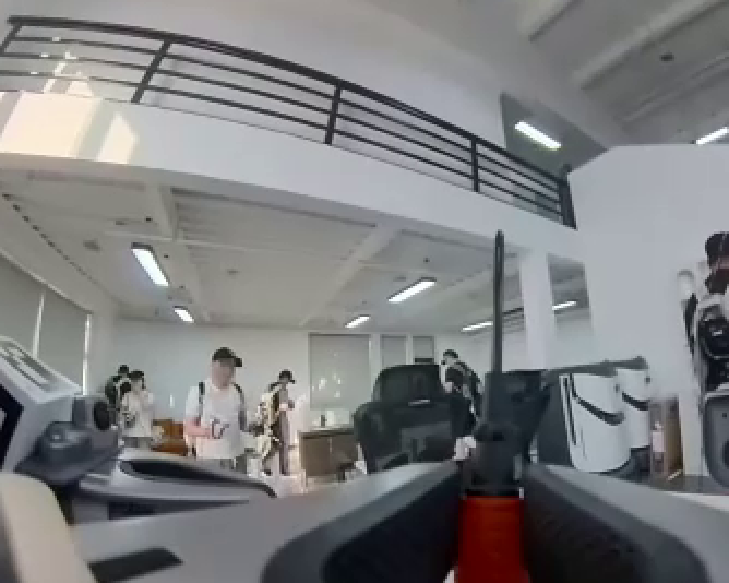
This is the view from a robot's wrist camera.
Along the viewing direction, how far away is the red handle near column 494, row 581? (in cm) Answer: 8 centimetres
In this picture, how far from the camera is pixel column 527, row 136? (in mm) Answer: 5361 millimetres
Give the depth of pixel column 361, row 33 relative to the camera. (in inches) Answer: 127 inches
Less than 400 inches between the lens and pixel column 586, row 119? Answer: Yes
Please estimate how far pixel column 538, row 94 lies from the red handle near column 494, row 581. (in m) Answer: 5.59 metres
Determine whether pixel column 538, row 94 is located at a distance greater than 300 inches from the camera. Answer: No
